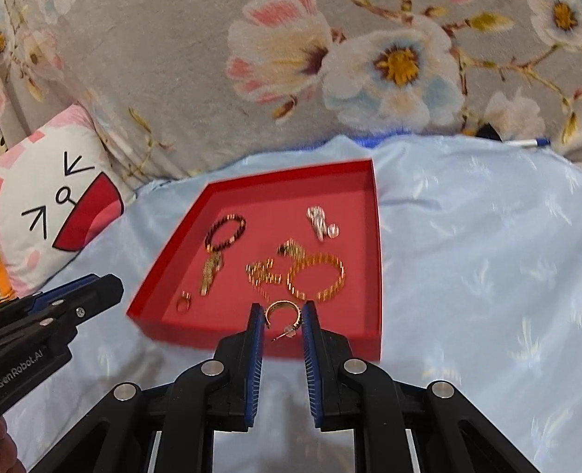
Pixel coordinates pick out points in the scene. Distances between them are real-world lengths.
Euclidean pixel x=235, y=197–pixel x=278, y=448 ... 34.2 cm
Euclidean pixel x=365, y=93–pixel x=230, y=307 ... 36.3 cm
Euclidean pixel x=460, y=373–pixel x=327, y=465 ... 12.1 cm
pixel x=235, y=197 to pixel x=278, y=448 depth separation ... 25.6 cm
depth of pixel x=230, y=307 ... 29.2 cm
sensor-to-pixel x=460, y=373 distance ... 17.6 cm
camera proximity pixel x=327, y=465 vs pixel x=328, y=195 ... pixel x=327, y=465
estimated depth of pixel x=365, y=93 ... 39.7 cm
